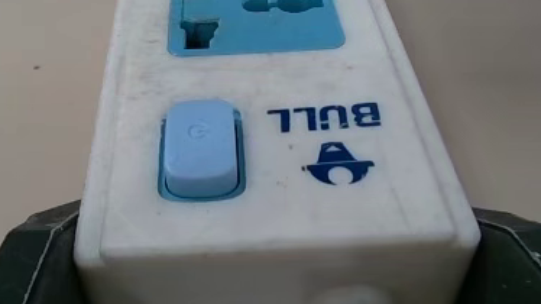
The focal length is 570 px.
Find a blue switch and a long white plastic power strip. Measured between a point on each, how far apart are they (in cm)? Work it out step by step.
Blue switch: at (198, 165), depth ≈ 8.1 cm
Long white plastic power strip: at (211, 269), depth ≈ 7.7 cm
Difference in the image plane ≈ 1.4 cm
Depth difference = 8.1 − 7.7 = 0.4 cm
Total distance = √(difference in the image plane² + depth difference²) = √(1.4² + 0.4²) = 1.5 cm
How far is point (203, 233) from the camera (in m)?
0.077
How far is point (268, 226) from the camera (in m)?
0.077
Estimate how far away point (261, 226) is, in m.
0.077
